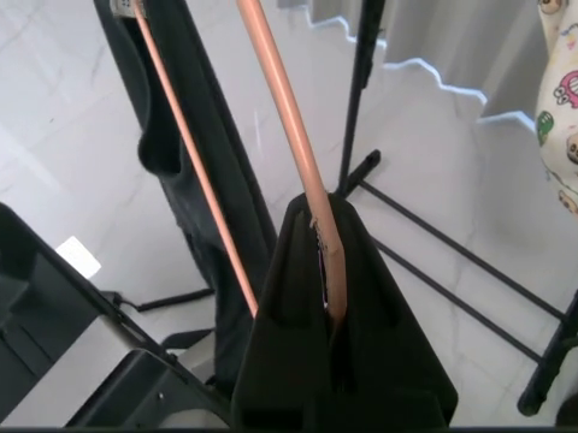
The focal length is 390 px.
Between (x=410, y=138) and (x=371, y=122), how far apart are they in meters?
0.147

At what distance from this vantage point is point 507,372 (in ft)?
3.286

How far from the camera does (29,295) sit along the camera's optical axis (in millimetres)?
388

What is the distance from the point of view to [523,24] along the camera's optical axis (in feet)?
3.737

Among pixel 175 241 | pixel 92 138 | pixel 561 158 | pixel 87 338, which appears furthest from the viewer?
pixel 92 138

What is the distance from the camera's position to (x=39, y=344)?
37.0cm

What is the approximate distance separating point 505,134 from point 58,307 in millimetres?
1417

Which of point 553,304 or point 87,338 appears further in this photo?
point 553,304

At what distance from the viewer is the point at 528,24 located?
1.125 metres

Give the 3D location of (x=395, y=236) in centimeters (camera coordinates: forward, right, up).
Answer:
(118.7, 32.2, -5.9)

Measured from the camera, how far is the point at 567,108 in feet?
1.778

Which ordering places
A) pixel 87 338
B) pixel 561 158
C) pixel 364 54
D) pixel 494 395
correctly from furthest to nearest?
1. pixel 494 395
2. pixel 364 54
3. pixel 561 158
4. pixel 87 338

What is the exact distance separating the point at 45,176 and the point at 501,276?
148.8 centimetres

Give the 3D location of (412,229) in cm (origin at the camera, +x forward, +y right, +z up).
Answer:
(119.7, 37.7, -3.8)

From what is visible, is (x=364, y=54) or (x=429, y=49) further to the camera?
(x=429, y=49)

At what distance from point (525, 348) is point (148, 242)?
1099mm

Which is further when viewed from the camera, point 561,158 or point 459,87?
point 459,87

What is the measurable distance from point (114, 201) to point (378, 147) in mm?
895

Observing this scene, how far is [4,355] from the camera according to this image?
0.368 meters

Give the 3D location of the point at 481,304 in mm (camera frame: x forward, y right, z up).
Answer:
(1084, 535, -246)

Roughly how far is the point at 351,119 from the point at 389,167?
42.9 centimetres

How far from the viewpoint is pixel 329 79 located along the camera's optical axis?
4.854ft

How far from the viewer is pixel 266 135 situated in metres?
1.374
